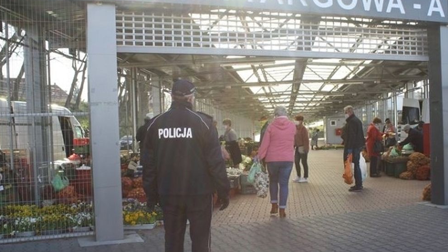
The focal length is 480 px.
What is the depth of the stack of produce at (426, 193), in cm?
911.3
